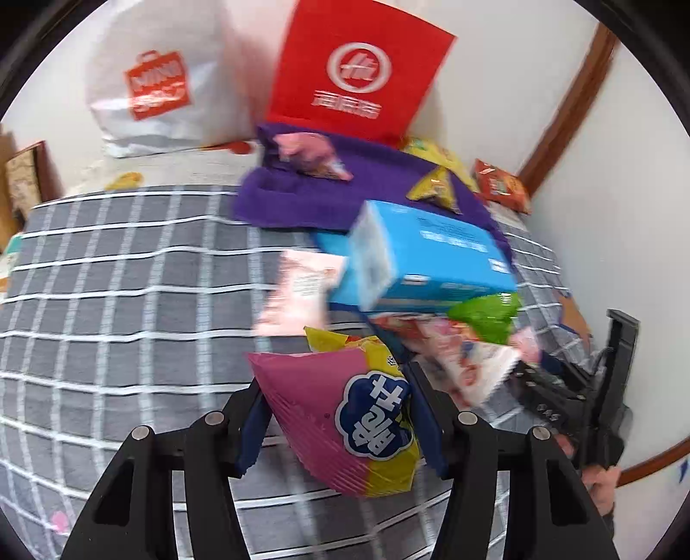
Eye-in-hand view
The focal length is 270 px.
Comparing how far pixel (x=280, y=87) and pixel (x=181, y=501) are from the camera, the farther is pixel (x=280, y=87).
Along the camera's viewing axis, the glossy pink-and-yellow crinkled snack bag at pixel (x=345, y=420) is 0.091 meters out.
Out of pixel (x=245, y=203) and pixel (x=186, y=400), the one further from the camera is pixel (x=245, y=203).
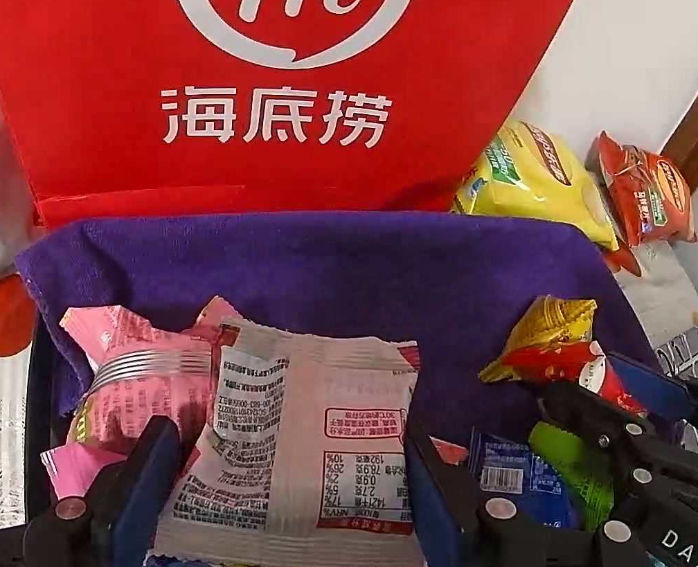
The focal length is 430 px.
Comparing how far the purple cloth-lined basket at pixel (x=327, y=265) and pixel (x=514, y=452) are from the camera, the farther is the purple cloth-lined basket at pixel (x=327, y=265).
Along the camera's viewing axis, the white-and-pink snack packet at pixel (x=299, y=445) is 0.101 meters out.
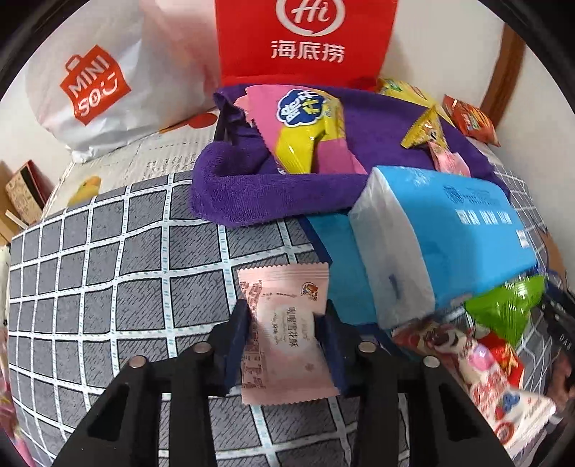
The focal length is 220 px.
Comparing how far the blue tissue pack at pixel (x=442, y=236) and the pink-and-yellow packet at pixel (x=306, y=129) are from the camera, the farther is the pink-and-yellow packet.
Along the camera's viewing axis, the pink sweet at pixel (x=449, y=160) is 0.192 meters out.
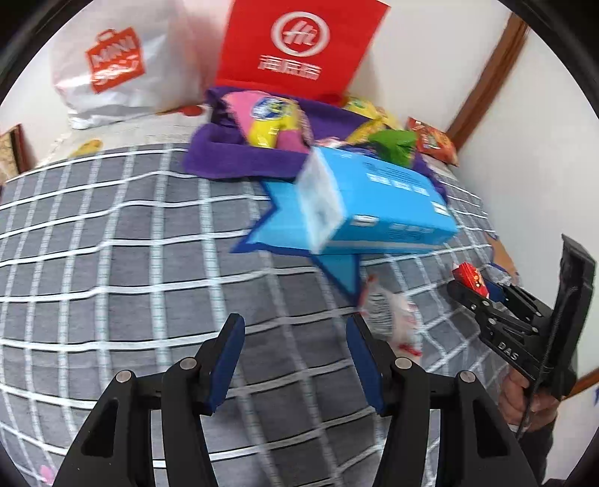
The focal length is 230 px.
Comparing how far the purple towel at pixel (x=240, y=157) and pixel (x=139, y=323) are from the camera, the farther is the purple towel at pixel (x=240, y=157).
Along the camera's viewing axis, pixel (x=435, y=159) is 0.507 meters out.
